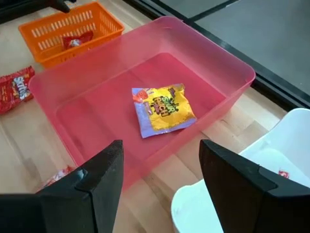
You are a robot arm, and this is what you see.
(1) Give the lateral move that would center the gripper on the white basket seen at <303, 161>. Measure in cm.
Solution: 18.2 to the right
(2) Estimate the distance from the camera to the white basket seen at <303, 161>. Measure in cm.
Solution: 25.6
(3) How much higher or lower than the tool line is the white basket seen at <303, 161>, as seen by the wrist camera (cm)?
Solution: 8.8 down
